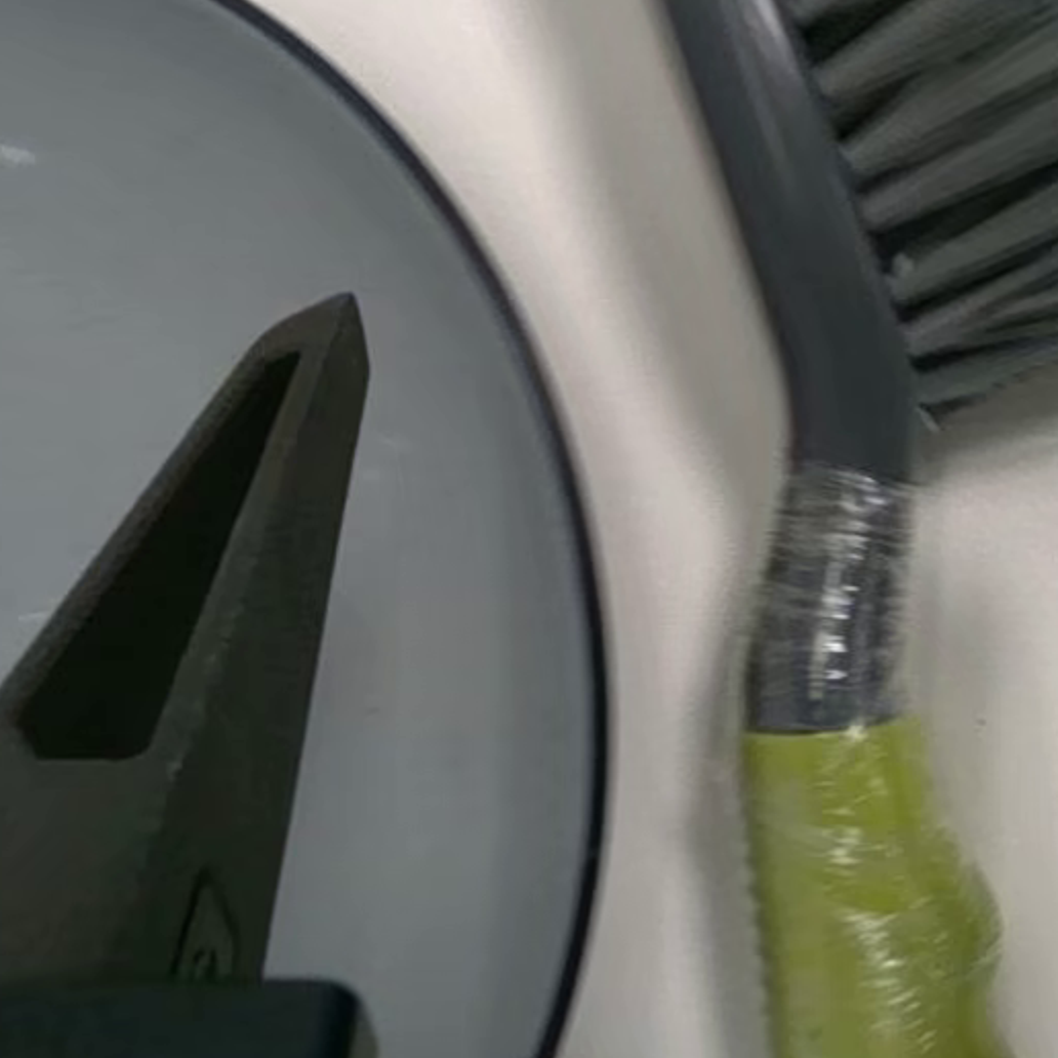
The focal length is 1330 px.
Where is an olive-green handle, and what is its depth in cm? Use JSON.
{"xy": [872, 897], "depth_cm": 15.3}
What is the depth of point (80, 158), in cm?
19.9
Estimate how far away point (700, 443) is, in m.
0.189
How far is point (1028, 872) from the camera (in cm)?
17.5
